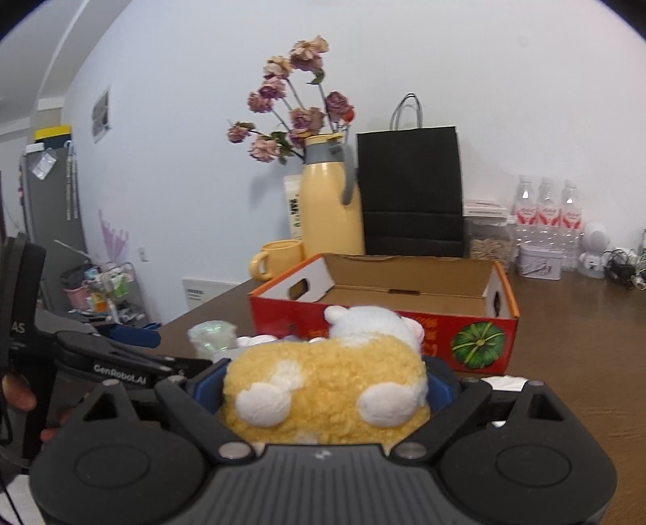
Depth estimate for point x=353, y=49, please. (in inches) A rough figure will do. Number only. 26
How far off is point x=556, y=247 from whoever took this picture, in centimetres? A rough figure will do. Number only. 56
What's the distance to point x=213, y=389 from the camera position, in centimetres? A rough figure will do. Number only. 10
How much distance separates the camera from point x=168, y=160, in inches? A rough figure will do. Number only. 46
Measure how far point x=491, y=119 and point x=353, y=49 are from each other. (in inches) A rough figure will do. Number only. 17
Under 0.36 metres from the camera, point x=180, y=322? Nope
